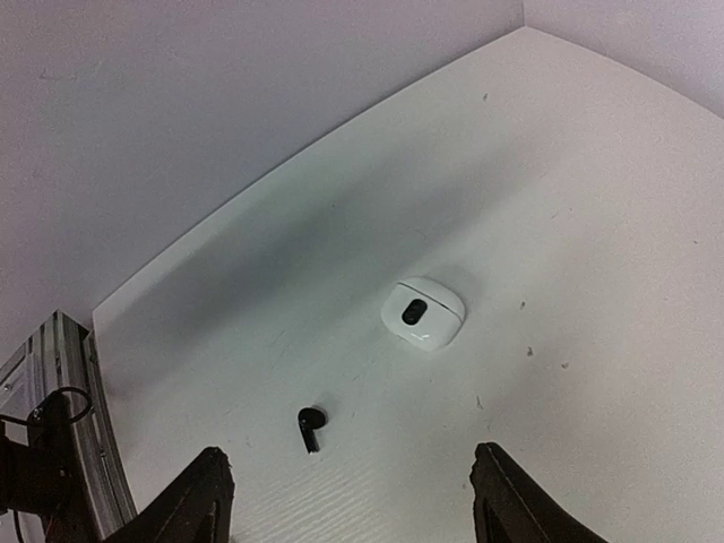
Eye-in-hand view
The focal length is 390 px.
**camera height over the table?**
The camera is at 25.1 cm.

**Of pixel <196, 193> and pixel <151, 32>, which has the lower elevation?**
It's pixel <196, 193>.

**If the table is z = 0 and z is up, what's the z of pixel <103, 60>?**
Its height is 20.4 cm.

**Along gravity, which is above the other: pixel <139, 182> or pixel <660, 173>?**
Pixel <139, 182> is higher.

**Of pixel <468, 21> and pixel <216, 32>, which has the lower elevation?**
Pixel <468, 21> is lower.

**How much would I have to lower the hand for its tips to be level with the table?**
The tips are 14.9 cm up.

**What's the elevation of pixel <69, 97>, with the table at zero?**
It's 19.8 cm up.

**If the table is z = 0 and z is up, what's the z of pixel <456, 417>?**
It's 0.0 cm up.

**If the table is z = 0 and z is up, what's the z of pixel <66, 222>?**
Its height is 10.5 cm.

